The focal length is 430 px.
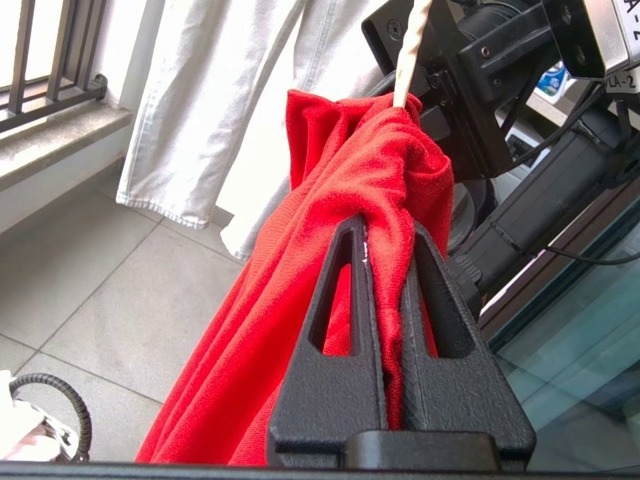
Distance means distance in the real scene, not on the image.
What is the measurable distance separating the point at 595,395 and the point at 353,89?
4.322 feet

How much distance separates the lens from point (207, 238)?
1.582 metres

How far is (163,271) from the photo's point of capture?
136.3 centimetres

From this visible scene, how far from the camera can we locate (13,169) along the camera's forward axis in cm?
99.4

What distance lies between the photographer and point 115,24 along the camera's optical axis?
1.237 meters

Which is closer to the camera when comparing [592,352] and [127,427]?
[127,427]

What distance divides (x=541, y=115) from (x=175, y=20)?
1.105m

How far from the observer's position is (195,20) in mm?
735

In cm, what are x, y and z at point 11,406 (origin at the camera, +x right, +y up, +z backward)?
(-38.2, -20.7, -54.8)

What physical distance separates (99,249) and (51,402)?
499mm

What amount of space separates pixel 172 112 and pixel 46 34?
0.552 metres

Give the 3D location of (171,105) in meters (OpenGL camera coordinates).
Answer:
(-0.274, 0.249, -0.812)

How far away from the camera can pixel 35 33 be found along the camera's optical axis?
105.6 cm

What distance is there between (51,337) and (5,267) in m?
0.237

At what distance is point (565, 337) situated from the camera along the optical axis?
1477 mm

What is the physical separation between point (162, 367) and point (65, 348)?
224 millimetres

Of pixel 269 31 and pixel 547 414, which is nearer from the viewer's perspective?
pixel 269 31

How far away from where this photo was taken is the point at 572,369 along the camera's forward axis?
1.425 m

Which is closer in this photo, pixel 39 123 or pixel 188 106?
pixel 188 106

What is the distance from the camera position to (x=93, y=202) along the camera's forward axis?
4.726 feet

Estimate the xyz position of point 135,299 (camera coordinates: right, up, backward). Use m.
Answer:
(-0.516, -0.166, -1.234)
